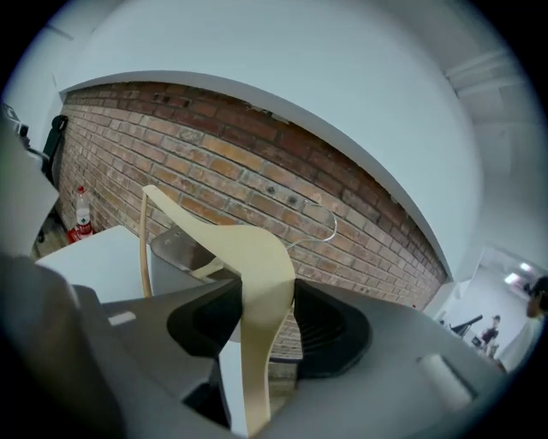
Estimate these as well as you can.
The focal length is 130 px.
<question>Looking at this photo, what's the depth of the spot at x=314, y=236?</question>
<answer>The camera sees the spot at x=314, y=236 at a depth of 49.6 centimeters.</answer>
<question>how far away is the spot at x=242, y=102 from the camera in this shot</question>
<answer>Along the camera's viewing axis, the spot at x=242, y=102 is 36.7 centimeters out.</answer>
<question>Please tell me the depth of the spot at x=280, y=189 as seen from the camera.</question>
<answer>The depth of the spot at x=280, y=189 is 44.9 centimeters.</answer>
<question>From the camera, how far is the spot at x=261, y=141?</question>
<answer>The picture puts the spot at x=261, y=141 at a depth of 40.8 centimeters.</answer>
<question>Quick check: how far is the spot at x=242, y=102 from the spot at x=277, y=150?</question>
<answer>distance from the spot at x=242, y=102 to the spot at x=277, y=150 is roughly 22.4 centimeters</answer>
<question>From where this photo was taken, how far away is the spot at x=259, y=171?</question>
<answer>Relative to the camera, the spot at x=259, y=171 sits at a depth of 43.1 centimeters.</answer>
<question>does the camera sit more than 30 centimeters from the spot at x=281, y=137</question>
<answer>yes</answer>
<question>From this vantage point, how far off is the spot at x=277, y=150?</question>
<answer>The camera sees the spot at x=277, y=150 at a depth of 41.7 centimeters.</answer>
